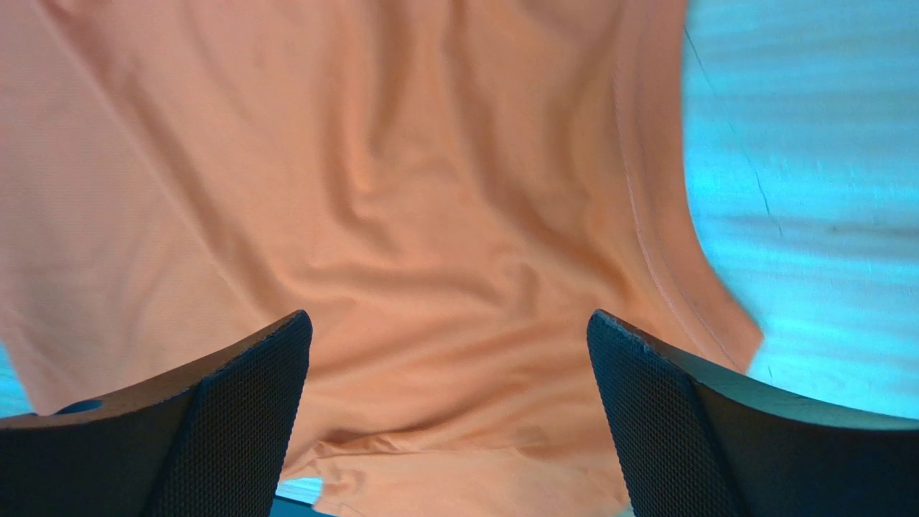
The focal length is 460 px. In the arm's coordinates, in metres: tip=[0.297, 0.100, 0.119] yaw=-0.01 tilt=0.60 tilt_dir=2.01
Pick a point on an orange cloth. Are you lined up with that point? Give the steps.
Orange cloth: at (390, 166)
Going straight down, the gripper lands at: (512, 222)
Gap right in the image ≈ -0.069 m
Gap up in the image ≈ 0.027 m
Image right, in the arm's axes = (cos(yaw), sin(yaw)) = (cos(-0.01), sin(-0.01)) = (1.000, -0.010)
Image up, in the arm's axes = (-sin(yaw), cos(yaw)) = (0.010, 1.000)
Move = gap right × image right + gap up × image up = -0.069 × (1.000, -0.010) + 0.027 × (0.010, 1.000) = (-0.069, 0.028) m
Target = tip + move = (0.297, 0.100) + (-0.069, 0.028) = (0.228, 0.128) m
Length of the move = √((-0.069)² + 0.028²) = 0.074 m
Lined up (within 0.02 m)? 0.074 ≥ 0.02, so no
